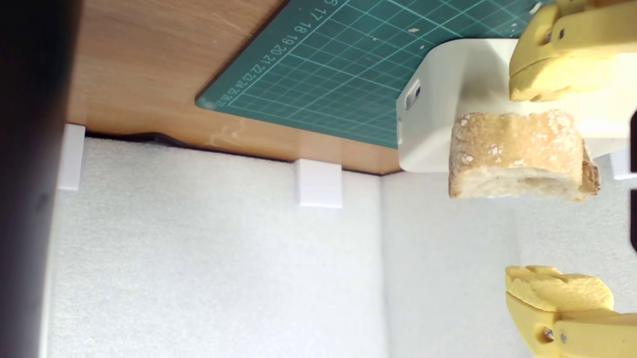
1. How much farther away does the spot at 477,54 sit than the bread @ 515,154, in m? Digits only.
0.048
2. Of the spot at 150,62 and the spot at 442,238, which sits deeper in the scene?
spot at 442,238
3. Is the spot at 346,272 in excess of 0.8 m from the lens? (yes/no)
No
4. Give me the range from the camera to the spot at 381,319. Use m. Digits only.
0.573
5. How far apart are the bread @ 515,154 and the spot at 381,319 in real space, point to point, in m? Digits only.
0.450
